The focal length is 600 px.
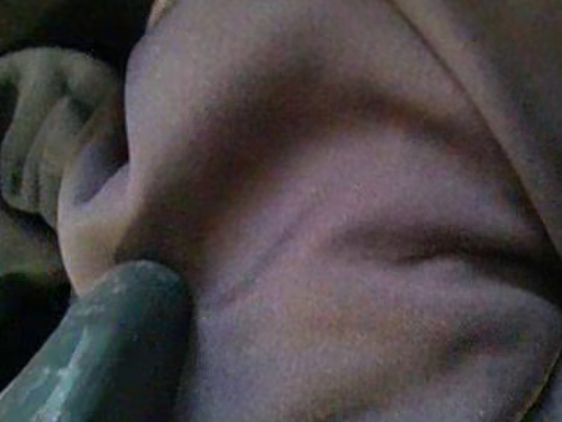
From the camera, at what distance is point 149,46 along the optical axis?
94 millimetres

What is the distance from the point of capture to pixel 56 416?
0.209 feet

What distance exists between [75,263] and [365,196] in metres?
0.053

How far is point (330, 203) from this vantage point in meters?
0.084

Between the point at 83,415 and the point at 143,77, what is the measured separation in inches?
1.98

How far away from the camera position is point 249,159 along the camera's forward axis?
0.089 meters

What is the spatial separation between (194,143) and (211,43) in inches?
0.57

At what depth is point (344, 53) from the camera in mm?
81

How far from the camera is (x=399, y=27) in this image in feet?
0.258

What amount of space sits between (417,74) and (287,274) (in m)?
0.033

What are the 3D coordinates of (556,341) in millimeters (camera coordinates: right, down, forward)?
(39, 19, 83)

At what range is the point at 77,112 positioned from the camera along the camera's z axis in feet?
0.410

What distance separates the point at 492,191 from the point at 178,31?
0.167ft

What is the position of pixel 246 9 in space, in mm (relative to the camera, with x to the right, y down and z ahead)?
(-5, -28, 84)

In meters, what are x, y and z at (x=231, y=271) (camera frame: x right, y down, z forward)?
(-0.007, 0.009, 0.093)

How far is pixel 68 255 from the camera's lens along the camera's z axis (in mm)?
106

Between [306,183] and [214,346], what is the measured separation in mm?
28

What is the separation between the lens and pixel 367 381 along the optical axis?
0.079 metres
